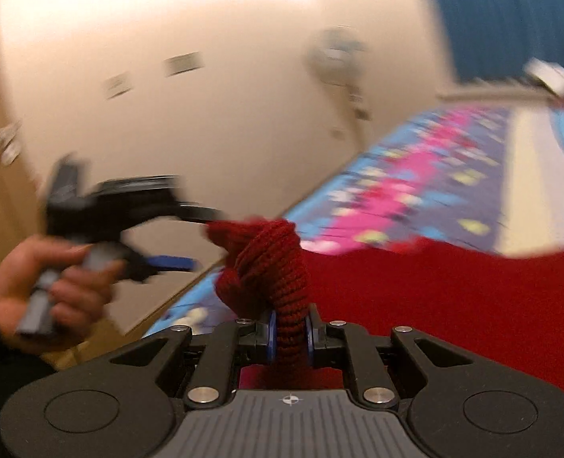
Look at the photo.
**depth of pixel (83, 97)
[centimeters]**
The camera is 92.8 cm from pixel (83, 97).

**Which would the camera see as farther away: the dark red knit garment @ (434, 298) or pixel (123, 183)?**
It's the dark red knit garment @ (434, 298).

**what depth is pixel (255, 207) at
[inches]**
64.8 in or so.

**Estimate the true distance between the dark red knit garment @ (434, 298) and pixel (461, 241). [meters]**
0.154 m or so.

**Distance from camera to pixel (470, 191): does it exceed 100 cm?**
nope

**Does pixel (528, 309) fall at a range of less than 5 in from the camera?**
nope

